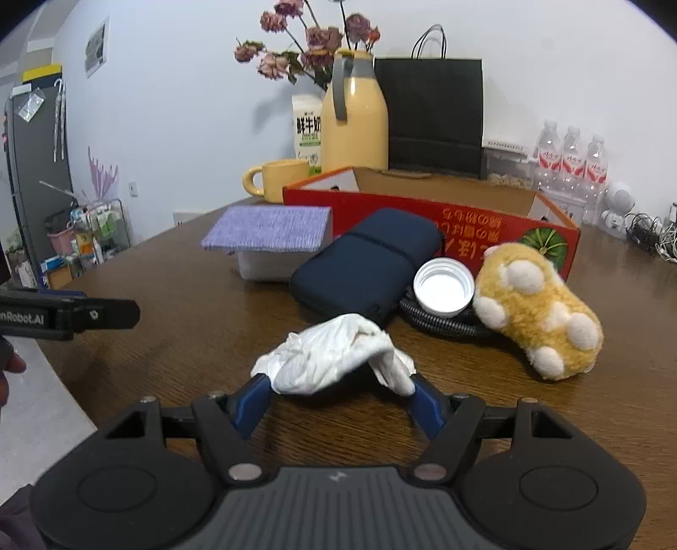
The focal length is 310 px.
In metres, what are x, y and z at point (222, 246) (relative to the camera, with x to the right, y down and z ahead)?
(-0.090, -0.046, 0.229)

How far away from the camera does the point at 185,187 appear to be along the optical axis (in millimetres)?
1146

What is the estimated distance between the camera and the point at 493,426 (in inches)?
3.40

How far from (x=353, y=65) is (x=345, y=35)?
0.375 feet

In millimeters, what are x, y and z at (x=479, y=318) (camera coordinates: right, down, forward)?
(90, 8, 188)

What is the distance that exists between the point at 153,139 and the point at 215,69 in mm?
495

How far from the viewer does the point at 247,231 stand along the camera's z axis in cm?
24.2

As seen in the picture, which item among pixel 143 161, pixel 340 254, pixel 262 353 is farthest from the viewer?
pixel 143 161

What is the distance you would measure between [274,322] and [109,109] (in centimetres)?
188.5

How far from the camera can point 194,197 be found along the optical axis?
115.2cm

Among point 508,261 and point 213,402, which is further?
point 508,261

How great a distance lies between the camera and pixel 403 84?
22.02 inches

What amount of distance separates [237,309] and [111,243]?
189.9 centimetres

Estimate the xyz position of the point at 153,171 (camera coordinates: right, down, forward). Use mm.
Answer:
(-873, -629, 1195)

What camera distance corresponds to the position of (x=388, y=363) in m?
0.128

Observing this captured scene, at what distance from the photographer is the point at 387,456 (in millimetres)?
138

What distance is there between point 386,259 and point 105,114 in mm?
1982

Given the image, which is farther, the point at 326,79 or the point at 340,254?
the point at 326,79

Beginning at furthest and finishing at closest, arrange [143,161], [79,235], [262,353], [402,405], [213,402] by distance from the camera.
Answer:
[79,235] > [143,161] > [262,353] > [402,405] > [213,402]

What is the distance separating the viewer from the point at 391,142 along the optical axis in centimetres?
63.6

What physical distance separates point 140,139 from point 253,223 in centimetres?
145.1

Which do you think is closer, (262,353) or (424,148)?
(262,353)

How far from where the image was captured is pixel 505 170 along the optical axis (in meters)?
0.537
